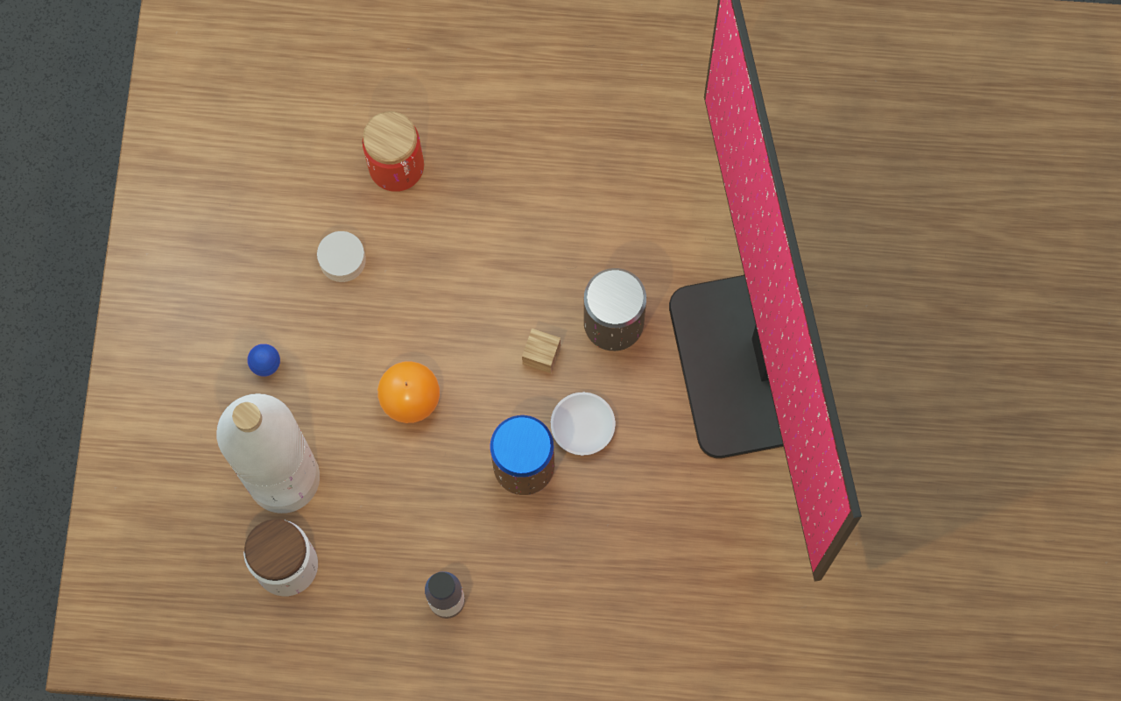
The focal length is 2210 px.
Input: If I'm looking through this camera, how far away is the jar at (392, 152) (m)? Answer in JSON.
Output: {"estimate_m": 2.66}
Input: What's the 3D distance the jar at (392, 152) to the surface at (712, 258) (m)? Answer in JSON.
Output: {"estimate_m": 0.42}
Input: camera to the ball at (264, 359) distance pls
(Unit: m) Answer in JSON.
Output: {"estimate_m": 2.66}
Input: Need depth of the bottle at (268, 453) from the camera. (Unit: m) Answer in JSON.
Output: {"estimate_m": 2.41}
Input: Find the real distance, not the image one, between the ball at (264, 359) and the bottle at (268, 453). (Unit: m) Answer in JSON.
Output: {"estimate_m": 0.27}
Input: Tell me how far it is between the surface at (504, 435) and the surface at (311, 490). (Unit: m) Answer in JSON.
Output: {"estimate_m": 0.25}
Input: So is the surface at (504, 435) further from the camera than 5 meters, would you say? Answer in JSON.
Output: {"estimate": false}
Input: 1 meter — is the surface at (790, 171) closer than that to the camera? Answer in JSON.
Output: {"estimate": false}
